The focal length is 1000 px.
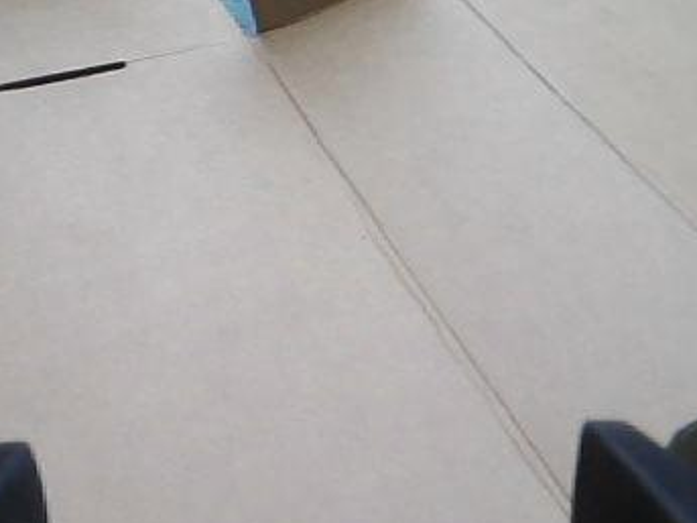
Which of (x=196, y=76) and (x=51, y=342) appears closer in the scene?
(x=51, y=342)

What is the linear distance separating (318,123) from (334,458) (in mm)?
172

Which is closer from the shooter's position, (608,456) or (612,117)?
(608,456)

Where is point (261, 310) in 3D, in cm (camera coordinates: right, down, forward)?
(-3.2, 1.8, 36.5)

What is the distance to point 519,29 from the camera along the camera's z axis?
507mm

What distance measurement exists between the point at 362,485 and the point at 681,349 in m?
0.13

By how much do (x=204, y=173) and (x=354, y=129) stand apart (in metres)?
0.07

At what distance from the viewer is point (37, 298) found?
1.183ft

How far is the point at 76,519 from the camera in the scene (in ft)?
0.99

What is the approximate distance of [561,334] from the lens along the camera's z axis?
0.37 meters

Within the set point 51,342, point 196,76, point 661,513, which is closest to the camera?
point 661,513

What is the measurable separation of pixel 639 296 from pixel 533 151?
0.09 meters

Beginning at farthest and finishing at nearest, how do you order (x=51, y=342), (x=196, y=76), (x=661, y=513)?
(x=196, y=76) > (x=51, y=342) > (x=661, y=513)

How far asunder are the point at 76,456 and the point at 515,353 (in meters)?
0.15

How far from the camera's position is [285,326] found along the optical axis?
0.36m

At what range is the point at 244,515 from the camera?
308 mm

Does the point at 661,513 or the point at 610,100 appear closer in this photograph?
the point at 661,513

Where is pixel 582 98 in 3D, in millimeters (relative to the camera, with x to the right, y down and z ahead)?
(108, -76, 471)

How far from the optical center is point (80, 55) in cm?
46.3

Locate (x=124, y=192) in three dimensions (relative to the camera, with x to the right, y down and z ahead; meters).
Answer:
(-0.091, -0.028, 0.403)

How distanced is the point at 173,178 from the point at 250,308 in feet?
0.26

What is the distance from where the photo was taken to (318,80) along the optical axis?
46.5 centimetres

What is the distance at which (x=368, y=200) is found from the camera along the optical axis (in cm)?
41.1
